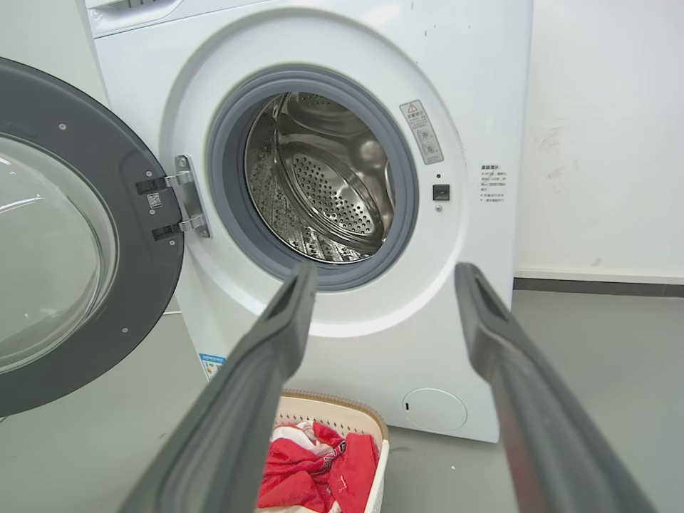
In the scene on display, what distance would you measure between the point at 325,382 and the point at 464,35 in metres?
0.59

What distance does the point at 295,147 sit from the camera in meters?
0.92

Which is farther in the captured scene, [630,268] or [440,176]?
[630,268]

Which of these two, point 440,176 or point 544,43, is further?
point 544,43

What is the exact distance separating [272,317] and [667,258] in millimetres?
1216

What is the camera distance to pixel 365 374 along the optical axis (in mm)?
630

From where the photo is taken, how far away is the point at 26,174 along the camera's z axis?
44.7cm

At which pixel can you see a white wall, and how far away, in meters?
(638, 142), 0.797 meters

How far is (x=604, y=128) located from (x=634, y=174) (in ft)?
0.49

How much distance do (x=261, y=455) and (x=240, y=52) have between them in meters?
0.53

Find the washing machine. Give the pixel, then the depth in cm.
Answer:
(367,334), 58.7 cm

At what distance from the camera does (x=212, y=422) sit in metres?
0.07

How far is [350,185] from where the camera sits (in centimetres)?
90.9

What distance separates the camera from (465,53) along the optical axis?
366mm

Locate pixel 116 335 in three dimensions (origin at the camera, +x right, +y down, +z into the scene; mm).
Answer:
(-348, 123, 579)

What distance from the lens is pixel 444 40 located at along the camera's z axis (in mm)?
370

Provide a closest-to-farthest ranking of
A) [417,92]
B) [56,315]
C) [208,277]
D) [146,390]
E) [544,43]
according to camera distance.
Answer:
[417,92], [56,315], [208,277], [544,43], [146,390]

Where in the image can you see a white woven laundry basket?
(324, 406)

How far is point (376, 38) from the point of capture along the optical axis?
40.5 cm

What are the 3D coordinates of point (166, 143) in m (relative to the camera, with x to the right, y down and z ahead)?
(-0.277, -0.180, 0.582)
